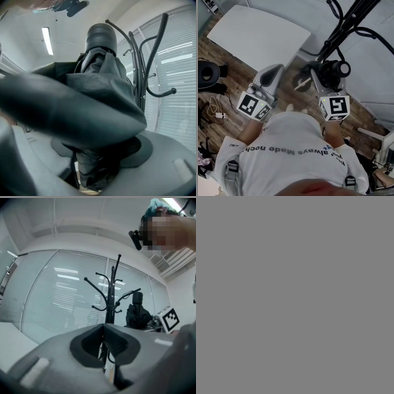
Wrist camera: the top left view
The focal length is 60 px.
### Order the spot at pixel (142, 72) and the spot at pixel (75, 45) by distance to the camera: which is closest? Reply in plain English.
Should be the spot at pixel (142, 72).

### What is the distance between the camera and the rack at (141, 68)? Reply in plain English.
About 16.4 centimetres.

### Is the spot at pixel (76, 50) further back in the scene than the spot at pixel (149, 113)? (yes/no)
Yes.

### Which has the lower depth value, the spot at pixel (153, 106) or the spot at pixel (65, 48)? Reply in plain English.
the spot at pixel (153, 106)

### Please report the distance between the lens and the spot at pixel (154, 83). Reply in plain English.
Looks like 36.5 centimetres.

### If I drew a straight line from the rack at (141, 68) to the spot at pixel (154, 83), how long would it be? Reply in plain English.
It comes to 38.3 centimetres.

